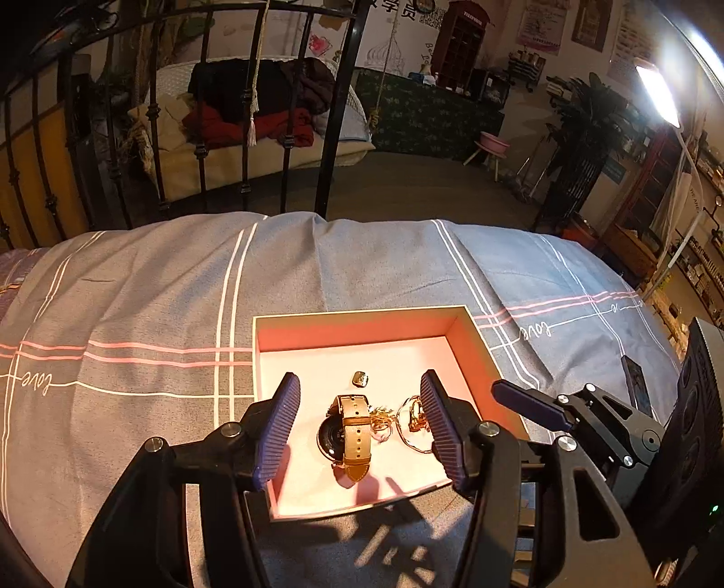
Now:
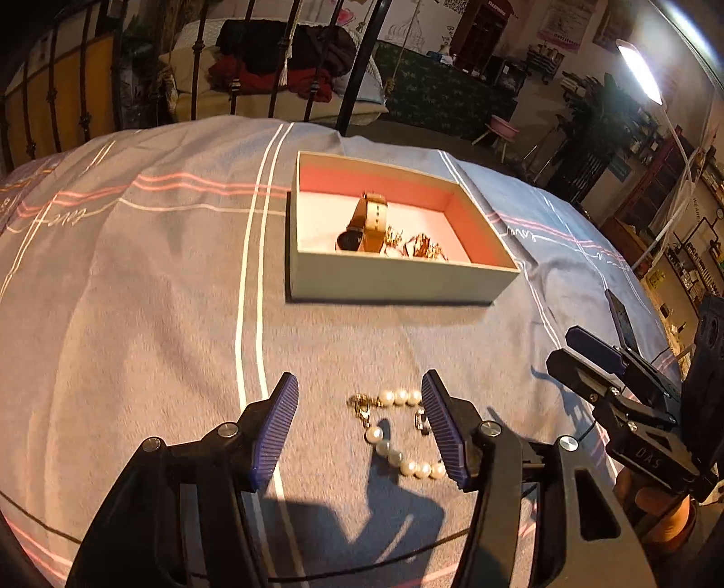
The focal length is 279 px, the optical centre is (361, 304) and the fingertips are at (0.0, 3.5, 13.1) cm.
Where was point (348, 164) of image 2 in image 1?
[324, 319]
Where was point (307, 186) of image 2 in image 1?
[276, 344]
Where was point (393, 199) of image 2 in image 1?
[384, 339]
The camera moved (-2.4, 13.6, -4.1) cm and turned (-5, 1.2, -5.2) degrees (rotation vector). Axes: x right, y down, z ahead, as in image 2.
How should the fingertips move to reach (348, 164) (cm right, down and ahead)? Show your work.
Same point in image 1: (324, 319)
Lens distortion: too large to triangulate
Depth ≈ 26.5 cm
Right of the camera ≈ -1.3 cm
Down from the camera ≈ -14.6 cm
From the fingertips = (right, down, depth) − fingertips = (-1.3, -14.6, 26.5) − (0.0, 3.5, 13.1) = (-1.3, -18.1, 13.4) cm
Between the fingers? no
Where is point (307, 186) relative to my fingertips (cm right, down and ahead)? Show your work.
Same point in image 1: (276, 344)
Lens distortion: too large to triangulate
Depth ≈ 27.7 cm
Right of the camera ≈ -5.8 cm
Down from the camera ≈ -12.8 cm
From the fingertips = (right, down, depth) − fingertips = (-5.8, -12.8, 27.7) − (0.0, 3.5, 13.1) = (-5.8, -16.3, 14.6) cm
Between the fingers? no
